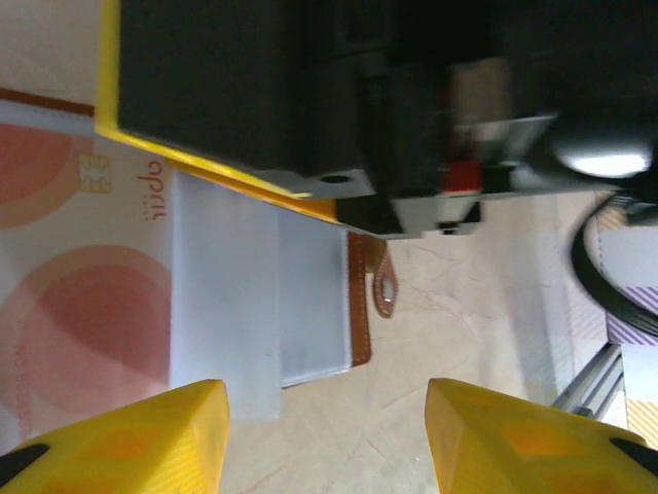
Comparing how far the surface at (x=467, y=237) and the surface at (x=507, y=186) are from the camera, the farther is the surface at (x=467, y=237).
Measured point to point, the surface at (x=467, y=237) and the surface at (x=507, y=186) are 23 cm apart.
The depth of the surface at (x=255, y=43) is 7 cm.
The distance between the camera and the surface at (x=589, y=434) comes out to 6 cm.
